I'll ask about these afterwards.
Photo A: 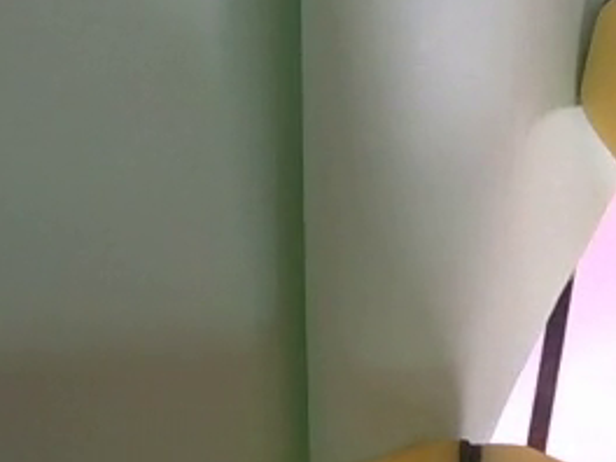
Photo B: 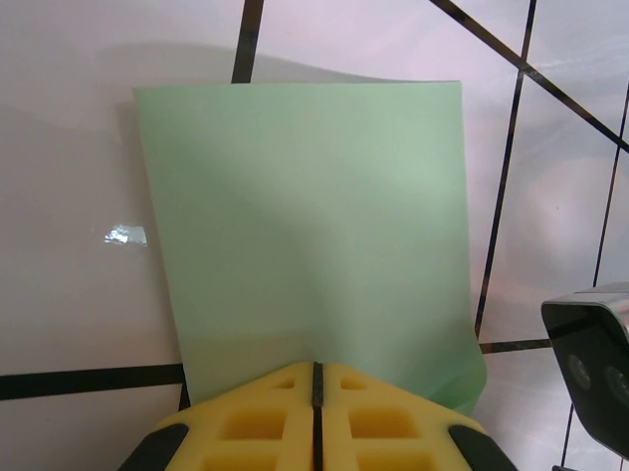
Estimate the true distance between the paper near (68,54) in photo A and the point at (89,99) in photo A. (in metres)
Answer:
0.004 m
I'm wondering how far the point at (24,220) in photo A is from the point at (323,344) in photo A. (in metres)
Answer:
0.031 m
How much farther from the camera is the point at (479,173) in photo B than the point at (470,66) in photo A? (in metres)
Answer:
0.040 m
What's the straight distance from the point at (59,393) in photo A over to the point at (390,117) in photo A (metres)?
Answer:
0.037 m
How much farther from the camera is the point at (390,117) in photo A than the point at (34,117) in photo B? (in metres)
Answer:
0.027 m
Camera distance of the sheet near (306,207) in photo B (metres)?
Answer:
0.088 m
